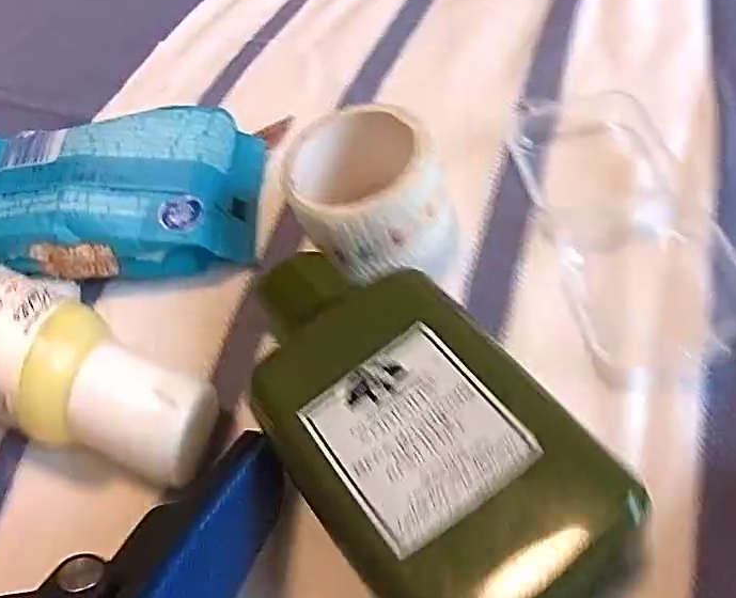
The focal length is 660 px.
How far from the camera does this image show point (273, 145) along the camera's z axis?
0.183 meters

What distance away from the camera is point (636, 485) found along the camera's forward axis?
0.086 meters

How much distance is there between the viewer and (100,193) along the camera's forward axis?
155 millimetres

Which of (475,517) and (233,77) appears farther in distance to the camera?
(233,77)

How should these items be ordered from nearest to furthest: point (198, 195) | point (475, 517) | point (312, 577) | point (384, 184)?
point (475, 517)
point (312, 577)
point (384, 184)
point (198, 195)

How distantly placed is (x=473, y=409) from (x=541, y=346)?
3.6 centimetres

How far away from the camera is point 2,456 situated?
0.145 metres

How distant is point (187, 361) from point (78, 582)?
0.246ft

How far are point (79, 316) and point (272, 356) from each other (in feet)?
0.149

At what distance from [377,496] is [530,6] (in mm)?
169

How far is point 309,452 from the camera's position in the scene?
0.102 meters

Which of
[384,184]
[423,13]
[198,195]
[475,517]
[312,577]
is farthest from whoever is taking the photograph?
[423,13]

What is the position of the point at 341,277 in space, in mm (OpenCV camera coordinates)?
(-5, -4, 132)

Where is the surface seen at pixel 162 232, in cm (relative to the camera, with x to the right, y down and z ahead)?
(-5.0, -1.5, 15.2)

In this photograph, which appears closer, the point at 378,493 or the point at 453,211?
the point at 378,493

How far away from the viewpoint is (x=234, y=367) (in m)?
0.144

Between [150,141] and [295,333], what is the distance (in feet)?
0.243

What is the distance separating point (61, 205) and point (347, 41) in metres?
0.108

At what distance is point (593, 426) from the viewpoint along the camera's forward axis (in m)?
0.115

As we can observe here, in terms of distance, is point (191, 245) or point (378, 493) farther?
point (191, 245)

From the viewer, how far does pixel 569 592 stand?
8.0cm

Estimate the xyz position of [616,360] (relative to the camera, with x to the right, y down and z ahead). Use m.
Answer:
(0.048, 0.012, 0.121)

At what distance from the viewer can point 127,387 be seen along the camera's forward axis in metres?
0.123
